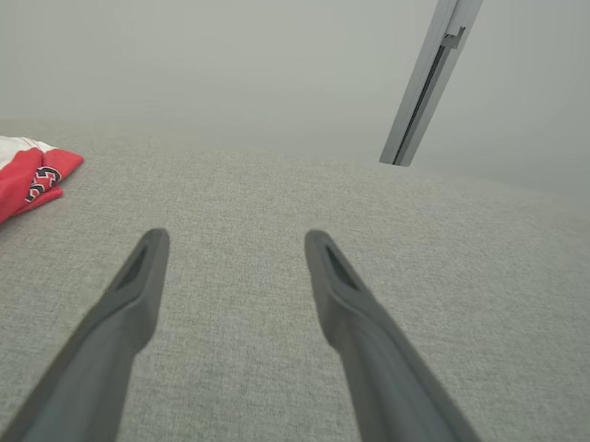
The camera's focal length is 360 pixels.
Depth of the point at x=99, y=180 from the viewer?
288 millimetres
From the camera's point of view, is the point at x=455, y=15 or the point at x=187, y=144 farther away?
the point at x=455, y=15
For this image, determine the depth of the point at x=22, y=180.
230 millimetres
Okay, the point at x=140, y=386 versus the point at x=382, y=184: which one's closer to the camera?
the point at x=140, y=386
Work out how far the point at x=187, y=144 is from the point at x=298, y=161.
122 millimetres
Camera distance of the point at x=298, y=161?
398 millimetres
